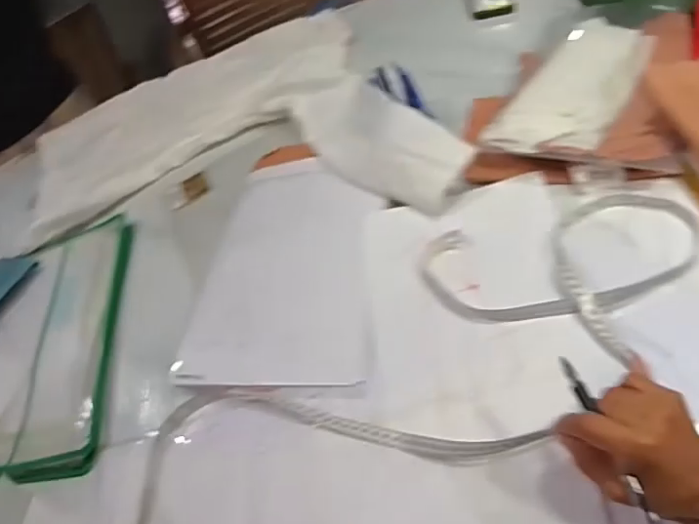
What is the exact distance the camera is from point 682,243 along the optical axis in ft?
1.685

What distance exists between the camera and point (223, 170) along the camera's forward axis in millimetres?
846

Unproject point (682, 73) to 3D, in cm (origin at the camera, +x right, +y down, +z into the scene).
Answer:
(38.7, -22.2, 60.4)

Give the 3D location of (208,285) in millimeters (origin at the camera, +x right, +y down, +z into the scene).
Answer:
(-165, 28, 687)

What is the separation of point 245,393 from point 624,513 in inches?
14.28

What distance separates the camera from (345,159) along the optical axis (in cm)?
73.8

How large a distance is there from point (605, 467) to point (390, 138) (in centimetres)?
42.7

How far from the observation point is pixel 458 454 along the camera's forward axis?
458 mm

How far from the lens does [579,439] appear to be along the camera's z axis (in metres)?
0.359

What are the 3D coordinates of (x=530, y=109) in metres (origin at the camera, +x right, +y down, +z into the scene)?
(0.206, -0.176, 0.655)

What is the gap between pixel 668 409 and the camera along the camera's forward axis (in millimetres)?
346

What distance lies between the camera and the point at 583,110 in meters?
0.628

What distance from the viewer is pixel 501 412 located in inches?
18.55

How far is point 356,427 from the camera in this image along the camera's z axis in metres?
0.510
